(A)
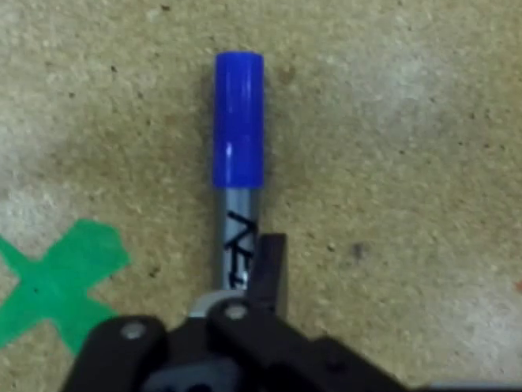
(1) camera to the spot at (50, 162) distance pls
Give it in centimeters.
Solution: 19.4
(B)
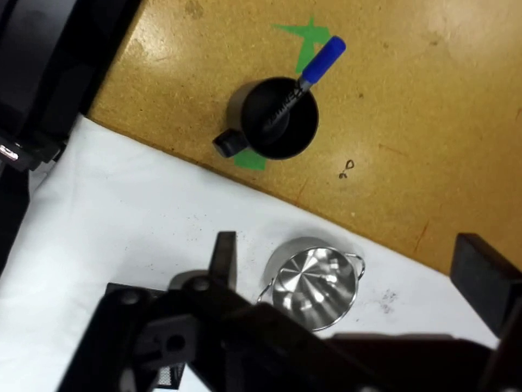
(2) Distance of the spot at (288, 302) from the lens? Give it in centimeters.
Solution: 53.5
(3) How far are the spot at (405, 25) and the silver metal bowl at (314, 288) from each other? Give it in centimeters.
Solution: 37.2
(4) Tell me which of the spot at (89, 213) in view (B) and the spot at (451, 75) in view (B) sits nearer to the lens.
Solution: spot at (89, 213) in view (B)
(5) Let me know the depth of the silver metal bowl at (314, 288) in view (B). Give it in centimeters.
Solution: 54.7
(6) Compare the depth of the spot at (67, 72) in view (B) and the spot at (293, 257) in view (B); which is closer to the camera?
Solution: spot at (67, 72) in view (B)
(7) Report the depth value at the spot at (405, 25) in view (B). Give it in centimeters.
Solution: 52.2
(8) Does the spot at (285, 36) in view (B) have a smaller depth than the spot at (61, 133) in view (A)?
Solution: no
